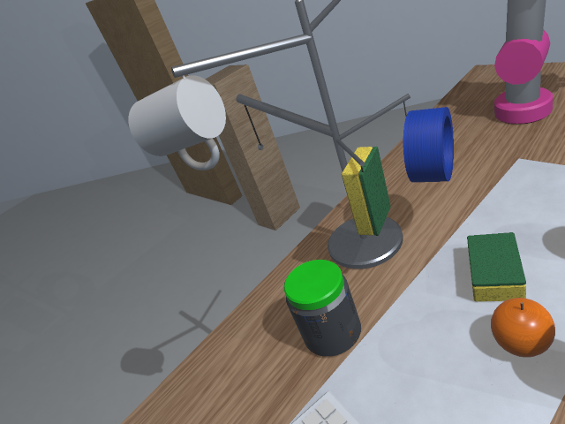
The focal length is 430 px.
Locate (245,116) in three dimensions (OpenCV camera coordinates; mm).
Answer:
(-180, -479, 2155)

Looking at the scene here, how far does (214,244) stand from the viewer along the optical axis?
255.6cm

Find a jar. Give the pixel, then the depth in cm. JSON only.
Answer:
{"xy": [322, 307], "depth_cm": 49.0}

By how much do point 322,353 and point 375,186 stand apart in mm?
218

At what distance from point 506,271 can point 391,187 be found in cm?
31.5

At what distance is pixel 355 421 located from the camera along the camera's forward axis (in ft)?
1.46

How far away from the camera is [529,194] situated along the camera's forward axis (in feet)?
2.15

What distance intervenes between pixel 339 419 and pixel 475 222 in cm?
36.9

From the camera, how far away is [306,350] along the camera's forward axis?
0.56 m

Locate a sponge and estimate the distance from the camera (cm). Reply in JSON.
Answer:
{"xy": [495, 268], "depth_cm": 52.0}

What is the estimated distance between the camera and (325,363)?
1.750 feet

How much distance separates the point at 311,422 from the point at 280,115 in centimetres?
40.8

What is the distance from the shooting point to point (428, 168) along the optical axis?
0.54 m

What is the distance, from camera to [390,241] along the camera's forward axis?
25.72 inches

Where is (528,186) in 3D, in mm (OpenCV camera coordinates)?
(399, -41, 671)

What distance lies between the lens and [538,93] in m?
0.81
